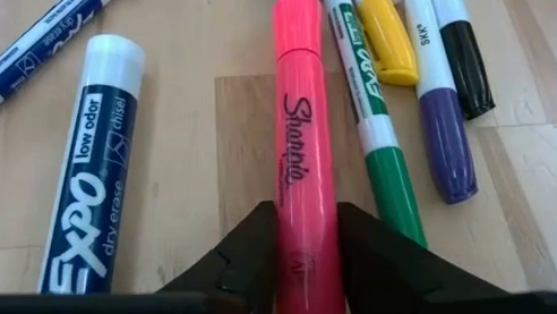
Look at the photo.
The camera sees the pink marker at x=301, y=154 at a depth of 10.4cm.
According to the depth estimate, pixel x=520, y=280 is 11.0cm from the camera.
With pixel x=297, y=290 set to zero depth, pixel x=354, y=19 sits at 4.5cm.
